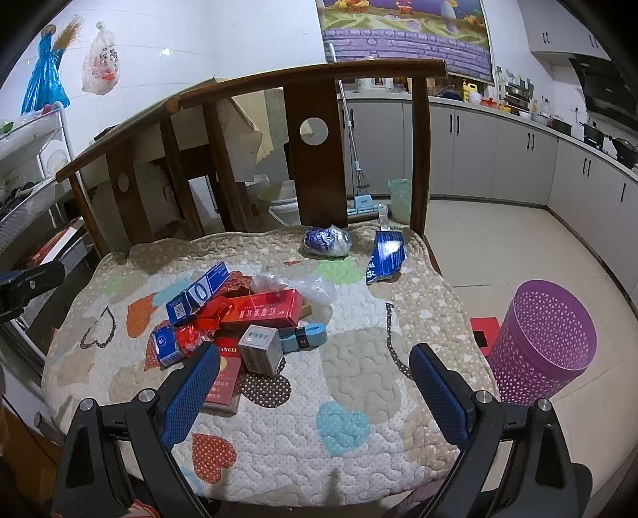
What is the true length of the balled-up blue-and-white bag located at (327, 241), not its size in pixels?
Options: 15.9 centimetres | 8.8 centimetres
8.8 centimetres
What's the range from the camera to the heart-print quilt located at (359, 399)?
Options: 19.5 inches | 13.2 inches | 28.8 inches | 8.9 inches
8.9 inches
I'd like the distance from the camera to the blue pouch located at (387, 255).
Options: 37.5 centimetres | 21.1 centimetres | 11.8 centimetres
37.5 centimetres
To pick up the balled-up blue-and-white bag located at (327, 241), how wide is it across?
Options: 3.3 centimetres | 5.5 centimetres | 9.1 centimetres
5.5 centimetres
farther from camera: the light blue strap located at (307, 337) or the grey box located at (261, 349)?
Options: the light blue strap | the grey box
the light blue strap
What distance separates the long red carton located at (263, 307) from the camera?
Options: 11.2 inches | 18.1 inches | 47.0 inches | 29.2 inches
11.2 inches
